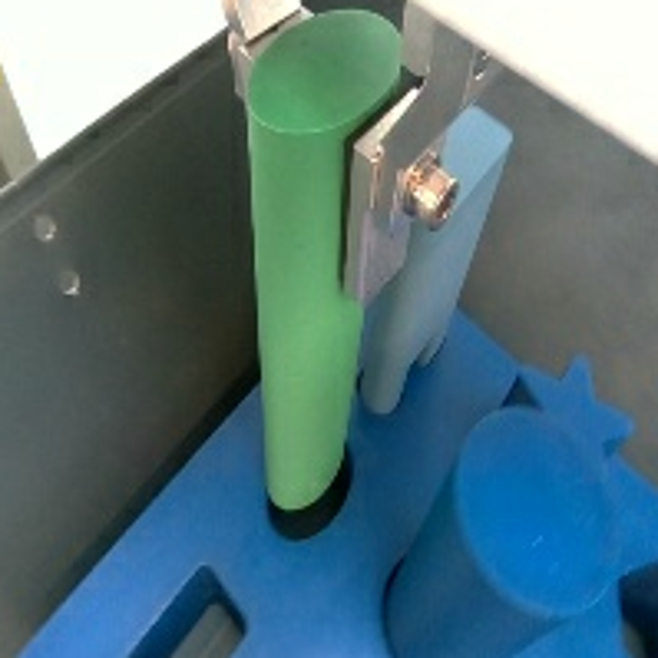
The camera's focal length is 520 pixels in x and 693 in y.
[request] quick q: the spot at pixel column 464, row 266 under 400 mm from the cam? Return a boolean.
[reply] True
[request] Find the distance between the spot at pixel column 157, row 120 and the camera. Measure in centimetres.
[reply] Around 20.3 cm.
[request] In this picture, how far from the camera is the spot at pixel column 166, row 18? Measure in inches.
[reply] 17.2 in.
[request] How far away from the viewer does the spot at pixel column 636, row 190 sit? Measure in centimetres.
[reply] Maybe 28.8 cm.
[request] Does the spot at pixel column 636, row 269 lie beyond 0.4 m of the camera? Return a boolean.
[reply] False
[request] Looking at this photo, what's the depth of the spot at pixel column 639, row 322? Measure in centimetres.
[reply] About 29.1 cm from the camera.
